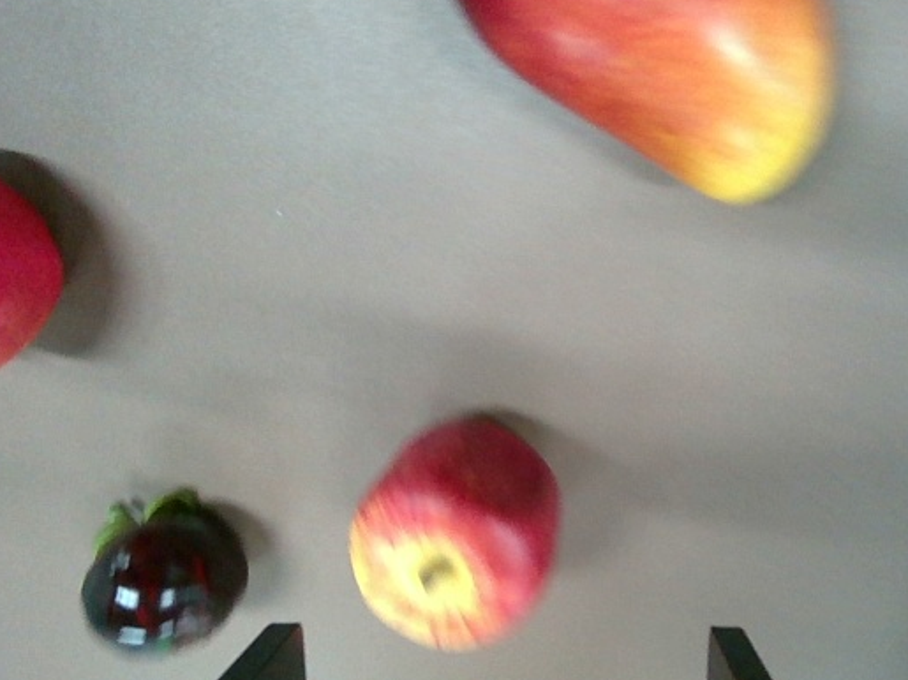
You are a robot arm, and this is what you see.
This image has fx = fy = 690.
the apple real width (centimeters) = 6.3
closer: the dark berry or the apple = apple
